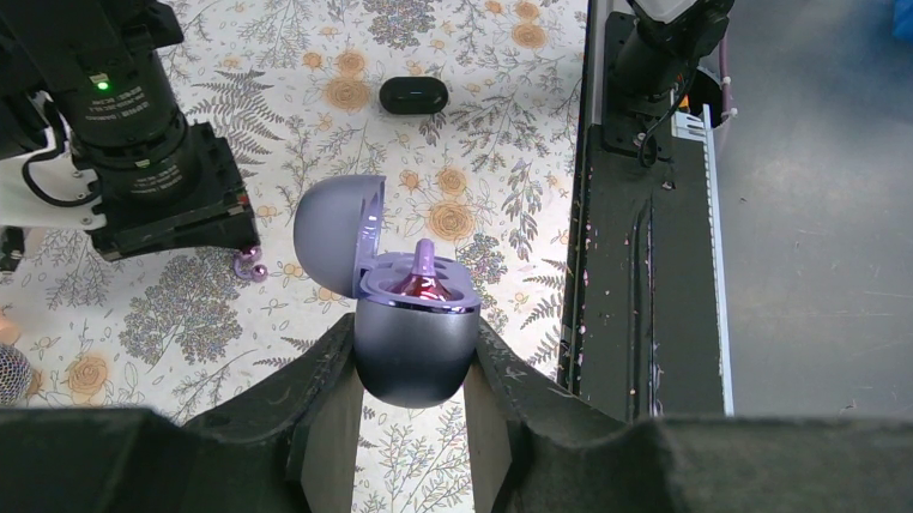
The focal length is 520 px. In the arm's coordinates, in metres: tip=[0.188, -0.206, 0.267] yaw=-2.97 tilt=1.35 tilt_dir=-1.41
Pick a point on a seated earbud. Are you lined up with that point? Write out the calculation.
Seated earbud: pixel (424, 284)
Where the gripper would land if lowered straight down: (413, 326)
Error right in the image: about -0.001 m
Error up in the image: about -0.007 m, ignoring height (the point only appears above the landing spot because of the viewpoint)
Image right, in the arm's axes = (cos(yaw), sin(yaw)) = (cos(-2.97), sin(-2.97)) = (-0.985, -0.171)
Image up, in the arm's axes = (-sin(yaw), cos(yaw)) = (0.171, -0.985)
Move = error right * image right + error up * image up = -0.001 * (-0.985, -0.171) + (-0.007) * (0.171, -0.985) = (0.000, 0.007) m
Goal = tip + move = (0.188, -0.206) + (0.000, 0.007) = (0.188, -0.199) m
Distance to move = sqrt(0.000^2 + 0.007^2) = 0.007 m
Lined up (within 0.02 m)? 0.007 < 0.02, so yes
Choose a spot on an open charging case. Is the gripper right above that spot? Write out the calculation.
Open charging case: pixel (416, 342)
Where the gripper would land if lowered straight down: (413, 326)
Error right in the image: about -0.002 m
Error up in the image: about -0.019 m
Image right, in the arm's axes = (cos(yaw), sin(yaw)) = (cos(-2.97), sin(-2.97)) = (-0.985, -0.171)
Image up, in the arm's axes = (-sin(yaw), cos(yaw)) = (0.171, -0.985)
Move = error right * image right + error up * image up = -0.002 * (-0.985, -0.171) + (-0.019) * (0.171, -0.985) = (-0.001, 0.019) m
Goal = tip + move = (0.188, -0.206) + (-0.001, 0.019) = (0.187, -0.187) m
Distance to move = sqrt((-0.001)^2 + 0.019^2) = 0.019 m
Lined up (within 0.02 m)? 0.019 < 0.02, so yes
